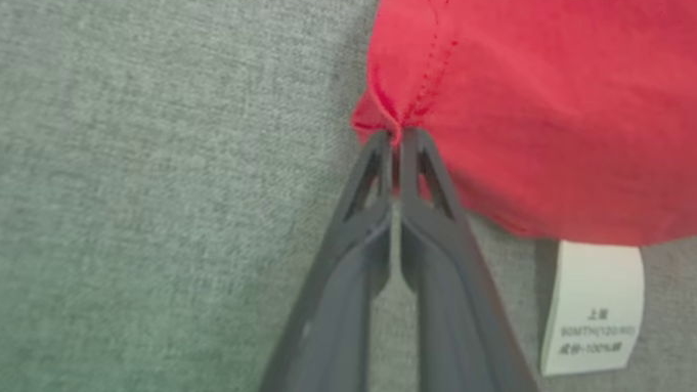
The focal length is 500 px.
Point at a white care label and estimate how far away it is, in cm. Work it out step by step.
Position in the image: (594, 305)
Edge pixels: (588, 372), (600, 245)
Size in the image = √((600 − 588)² + (372 − 245)²) = 128 px
Actual size ≈ 3.1 cm
Depth = focal length × actual size / size in the image = 500 × 3.1 / 128 = 12.1 cm
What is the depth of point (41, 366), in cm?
7.9
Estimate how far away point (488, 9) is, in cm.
13.7
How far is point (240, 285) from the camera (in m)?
0.094
